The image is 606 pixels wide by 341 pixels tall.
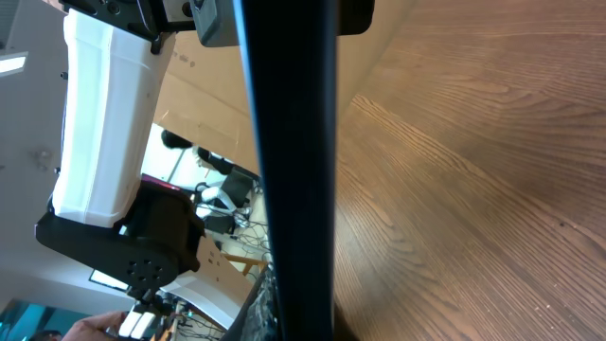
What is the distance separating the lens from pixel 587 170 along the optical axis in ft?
1.105

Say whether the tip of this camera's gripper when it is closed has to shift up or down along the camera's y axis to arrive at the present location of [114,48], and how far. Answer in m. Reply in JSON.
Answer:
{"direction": "up", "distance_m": 0.118}

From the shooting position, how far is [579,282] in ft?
0.991

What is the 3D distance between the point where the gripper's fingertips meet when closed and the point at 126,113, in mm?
209

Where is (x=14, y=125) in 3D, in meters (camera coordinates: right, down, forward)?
(-3.477, -0.536, 3.710)

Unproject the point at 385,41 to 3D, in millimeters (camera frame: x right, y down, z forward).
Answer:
(248, -372, 887)

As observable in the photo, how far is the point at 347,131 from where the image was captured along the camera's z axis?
880 mm

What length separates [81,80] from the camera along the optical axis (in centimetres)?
21.6

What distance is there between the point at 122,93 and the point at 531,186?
1.488ft

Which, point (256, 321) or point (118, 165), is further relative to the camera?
point (118, 165)

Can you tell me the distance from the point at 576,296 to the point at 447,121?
0.330m

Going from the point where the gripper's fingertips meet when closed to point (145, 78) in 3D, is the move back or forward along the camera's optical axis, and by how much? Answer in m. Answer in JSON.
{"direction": "forward", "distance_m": 0.131}

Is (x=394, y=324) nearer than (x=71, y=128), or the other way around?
(x=71, y=128)

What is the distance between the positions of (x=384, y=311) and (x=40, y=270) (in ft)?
17.843

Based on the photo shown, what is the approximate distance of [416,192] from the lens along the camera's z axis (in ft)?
1.787

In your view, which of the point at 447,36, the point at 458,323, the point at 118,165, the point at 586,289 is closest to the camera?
the point at 118,165

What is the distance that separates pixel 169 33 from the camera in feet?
0.692

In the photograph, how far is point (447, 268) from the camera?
0.430m

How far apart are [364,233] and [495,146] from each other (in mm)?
286

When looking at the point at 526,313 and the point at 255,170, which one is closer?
the point at 526,313

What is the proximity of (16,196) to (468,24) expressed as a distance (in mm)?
5366

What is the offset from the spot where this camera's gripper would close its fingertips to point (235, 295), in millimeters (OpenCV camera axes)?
(-78, 116, 272)

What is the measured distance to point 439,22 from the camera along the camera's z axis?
2.338 feet

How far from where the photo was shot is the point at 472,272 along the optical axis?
0.396 m

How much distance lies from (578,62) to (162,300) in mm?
2118

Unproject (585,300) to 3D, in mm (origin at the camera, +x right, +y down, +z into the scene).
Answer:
(273, 126, 293)

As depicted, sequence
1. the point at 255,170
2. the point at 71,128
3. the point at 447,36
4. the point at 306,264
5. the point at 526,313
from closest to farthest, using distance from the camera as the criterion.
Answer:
the point at 306,264 → the point at 71,128 → the point at 526,313 → the point at 447,36 → the point at 255,170
